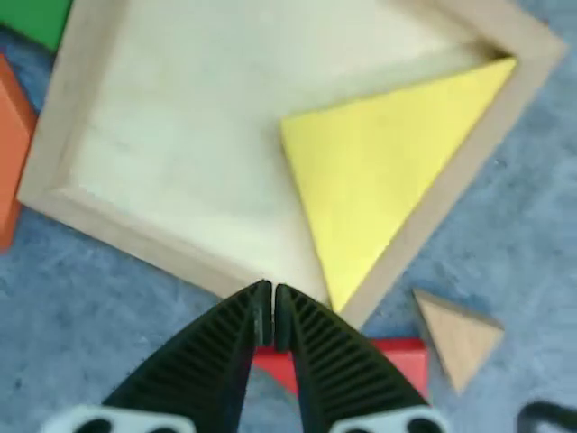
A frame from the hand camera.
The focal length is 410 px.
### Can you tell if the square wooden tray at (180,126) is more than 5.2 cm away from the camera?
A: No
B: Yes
B: Yes

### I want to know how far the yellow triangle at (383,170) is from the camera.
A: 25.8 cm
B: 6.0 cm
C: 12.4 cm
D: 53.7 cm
C: 12.4 cm

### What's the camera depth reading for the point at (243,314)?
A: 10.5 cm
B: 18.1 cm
A: 10.5 cm

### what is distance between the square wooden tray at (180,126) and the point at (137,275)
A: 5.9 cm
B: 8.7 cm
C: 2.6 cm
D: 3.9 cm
A: 5.9 cm

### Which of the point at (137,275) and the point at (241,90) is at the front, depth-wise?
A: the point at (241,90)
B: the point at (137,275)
A: the point at (241,90)

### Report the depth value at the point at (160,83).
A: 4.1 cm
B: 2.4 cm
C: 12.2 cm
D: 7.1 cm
C: 12.2 cm

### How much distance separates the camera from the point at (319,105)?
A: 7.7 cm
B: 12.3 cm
B: 12.3 cm

